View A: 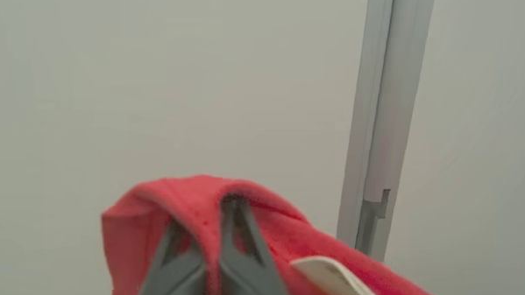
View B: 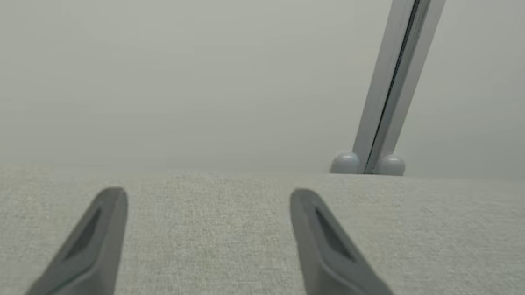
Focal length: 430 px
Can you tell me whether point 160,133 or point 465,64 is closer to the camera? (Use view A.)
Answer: Point 160,133.
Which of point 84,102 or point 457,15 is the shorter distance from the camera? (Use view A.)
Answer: Point 84,102.
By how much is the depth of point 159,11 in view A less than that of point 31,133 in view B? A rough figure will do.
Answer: 9 inches.
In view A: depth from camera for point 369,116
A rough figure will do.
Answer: 17 inches.
